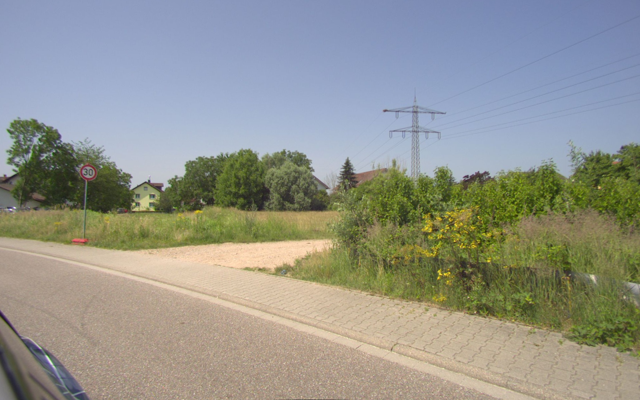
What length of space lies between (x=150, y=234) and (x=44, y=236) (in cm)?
567

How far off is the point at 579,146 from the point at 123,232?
1398cm

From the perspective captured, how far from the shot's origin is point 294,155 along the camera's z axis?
70488 millimetres

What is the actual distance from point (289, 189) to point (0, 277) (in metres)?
49.7

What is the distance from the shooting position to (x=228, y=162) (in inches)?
2139

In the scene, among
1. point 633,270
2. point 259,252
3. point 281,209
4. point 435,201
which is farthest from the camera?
point 281,209

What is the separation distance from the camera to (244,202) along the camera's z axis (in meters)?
53.6

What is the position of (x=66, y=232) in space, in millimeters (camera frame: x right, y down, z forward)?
(-10363, 1377, 13881)

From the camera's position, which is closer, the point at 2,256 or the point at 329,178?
the point at 2,256

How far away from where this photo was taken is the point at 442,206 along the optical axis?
6.28 meters

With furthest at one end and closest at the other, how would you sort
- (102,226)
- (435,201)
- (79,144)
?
(79,144), (102,226), (435,201)

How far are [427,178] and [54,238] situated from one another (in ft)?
47.4

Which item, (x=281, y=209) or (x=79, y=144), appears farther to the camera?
(x=79, y=144)

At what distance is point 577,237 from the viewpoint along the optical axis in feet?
13.4

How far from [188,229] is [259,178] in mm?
45603

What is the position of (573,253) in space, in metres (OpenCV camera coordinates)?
(3.16, 0.66, 4.08)

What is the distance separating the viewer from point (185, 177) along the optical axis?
203 feet

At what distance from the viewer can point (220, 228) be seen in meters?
13.2

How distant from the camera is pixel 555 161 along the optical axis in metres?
5.77

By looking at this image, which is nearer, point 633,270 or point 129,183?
point 633,270

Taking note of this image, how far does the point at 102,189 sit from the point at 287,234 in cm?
6010

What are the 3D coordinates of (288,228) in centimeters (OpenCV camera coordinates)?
(-140, 151, 1731)

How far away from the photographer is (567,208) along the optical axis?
211 inches
